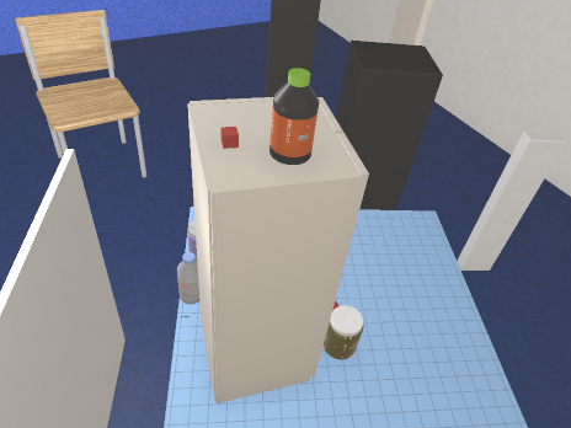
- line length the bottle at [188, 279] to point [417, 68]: 60.8 inches
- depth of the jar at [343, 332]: 43.9 inches
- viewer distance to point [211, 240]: 28.3 inches
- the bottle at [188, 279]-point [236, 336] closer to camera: point [236, 336]
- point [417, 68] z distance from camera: 84.9 inches
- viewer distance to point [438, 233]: 61.5 inches
